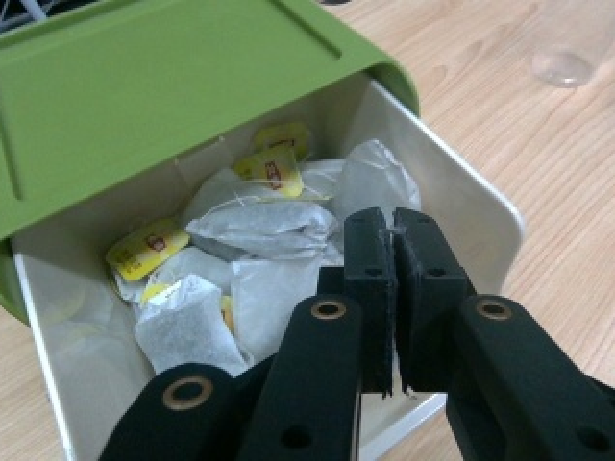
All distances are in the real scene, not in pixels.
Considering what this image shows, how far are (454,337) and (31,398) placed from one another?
24.7cm

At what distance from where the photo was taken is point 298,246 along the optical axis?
166mm

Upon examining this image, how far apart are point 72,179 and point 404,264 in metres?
0.110

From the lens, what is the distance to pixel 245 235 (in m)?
0.161

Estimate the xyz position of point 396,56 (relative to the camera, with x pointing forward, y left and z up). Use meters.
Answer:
(0.358, -0.079, 0.152)

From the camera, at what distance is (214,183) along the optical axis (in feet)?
0.644

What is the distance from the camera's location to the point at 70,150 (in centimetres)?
14.8

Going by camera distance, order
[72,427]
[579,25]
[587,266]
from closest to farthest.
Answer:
[72,427]
[587,266]
[579,25]

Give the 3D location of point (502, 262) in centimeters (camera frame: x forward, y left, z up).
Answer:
(13.6, -6.7, -1.1)

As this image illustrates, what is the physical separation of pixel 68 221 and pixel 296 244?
0.095 metres

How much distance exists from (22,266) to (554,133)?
313mm

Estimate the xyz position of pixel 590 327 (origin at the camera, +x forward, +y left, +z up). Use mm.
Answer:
(206, -150, -52)

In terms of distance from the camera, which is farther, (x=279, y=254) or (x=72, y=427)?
(x=279, y=254)

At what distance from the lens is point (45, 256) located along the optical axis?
0.487ft

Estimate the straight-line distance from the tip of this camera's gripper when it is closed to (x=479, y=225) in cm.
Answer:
4.7

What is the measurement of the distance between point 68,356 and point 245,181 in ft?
0.334

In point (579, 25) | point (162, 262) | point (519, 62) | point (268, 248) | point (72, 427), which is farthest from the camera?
point (519, 62)

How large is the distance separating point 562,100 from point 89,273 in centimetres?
32.9

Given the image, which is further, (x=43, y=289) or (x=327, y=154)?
(x=327, y=154)

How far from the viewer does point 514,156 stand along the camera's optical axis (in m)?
0.277

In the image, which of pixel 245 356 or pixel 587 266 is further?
pixel 587 266

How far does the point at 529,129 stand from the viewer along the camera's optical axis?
28.9cm

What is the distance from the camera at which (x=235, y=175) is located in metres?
0.199

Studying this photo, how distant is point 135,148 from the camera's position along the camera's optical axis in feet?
0.469

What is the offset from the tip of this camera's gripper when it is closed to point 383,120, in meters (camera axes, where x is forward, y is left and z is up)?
(0.048, -0.009, 0.051)

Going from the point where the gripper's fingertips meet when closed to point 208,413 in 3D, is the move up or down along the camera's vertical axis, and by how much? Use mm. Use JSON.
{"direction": "down", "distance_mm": 16}

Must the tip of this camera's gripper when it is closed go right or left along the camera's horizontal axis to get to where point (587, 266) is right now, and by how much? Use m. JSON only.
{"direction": "right", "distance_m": 0.141}
